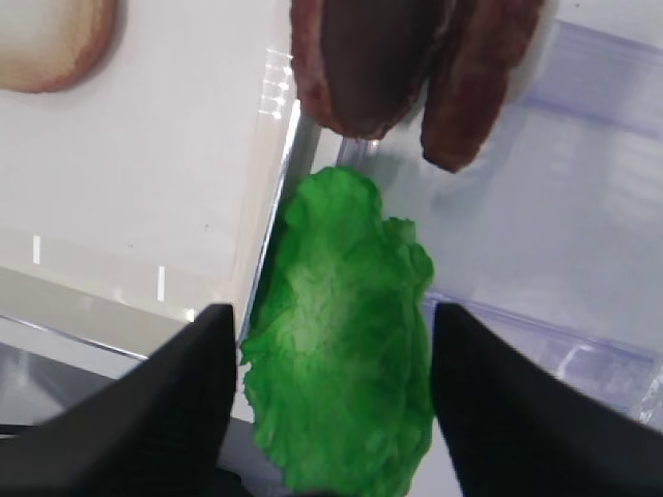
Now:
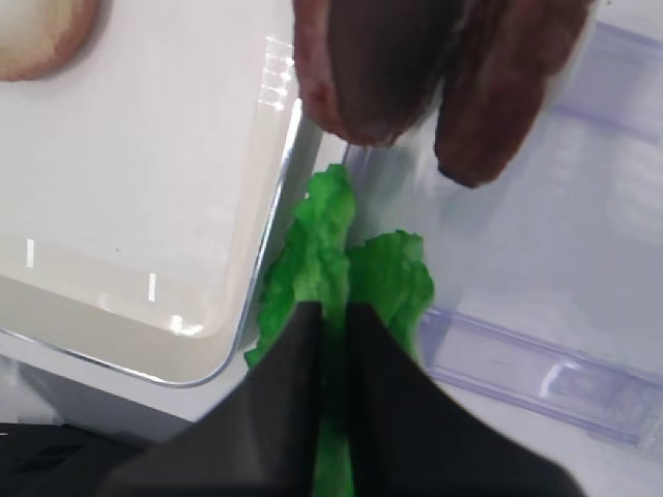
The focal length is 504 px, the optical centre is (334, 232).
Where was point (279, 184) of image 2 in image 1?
[281, 178]
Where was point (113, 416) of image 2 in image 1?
hidden
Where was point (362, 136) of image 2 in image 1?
[354, 129]
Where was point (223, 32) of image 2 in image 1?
[227, 43]
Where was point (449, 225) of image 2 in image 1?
[439, 213]
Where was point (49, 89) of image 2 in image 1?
[68, 99]
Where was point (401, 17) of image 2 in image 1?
[386, 23]
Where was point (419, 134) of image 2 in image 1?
[408, 130]
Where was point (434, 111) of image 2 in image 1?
[421, 109]
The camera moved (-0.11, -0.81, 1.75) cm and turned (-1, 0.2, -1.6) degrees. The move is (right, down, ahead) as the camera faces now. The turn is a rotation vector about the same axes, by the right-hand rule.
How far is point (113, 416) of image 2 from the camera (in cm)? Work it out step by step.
Same point in image 1: hidden, so can't triangulate
Estimated depth ≈ 54.6 cm
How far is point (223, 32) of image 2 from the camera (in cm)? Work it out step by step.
Same point in image 1: (227, 43)
Lens distortion: small
With the camera's turn undone = (227, 43) rotated by (1, -0.2, 1.6) degrees = (230, 30)
Shift in x = 230 - 223 = 7 px, too small to triangulate
Estimated depth ≈ 19.6 cm
